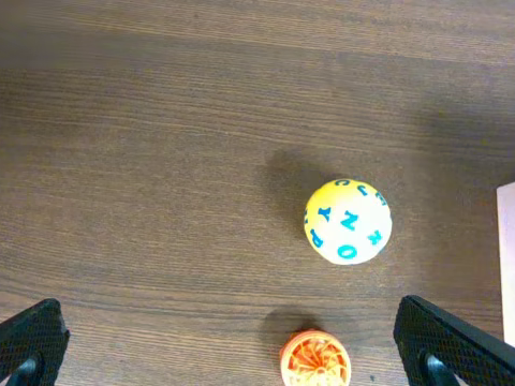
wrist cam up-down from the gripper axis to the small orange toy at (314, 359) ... down by 6 inches
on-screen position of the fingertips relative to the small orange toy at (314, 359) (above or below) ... above
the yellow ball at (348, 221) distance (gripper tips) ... 7 inches
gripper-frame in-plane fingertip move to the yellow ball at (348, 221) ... right by 3 inches; down by 2 inches
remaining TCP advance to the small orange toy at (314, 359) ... 4 inches
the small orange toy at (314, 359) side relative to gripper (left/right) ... right
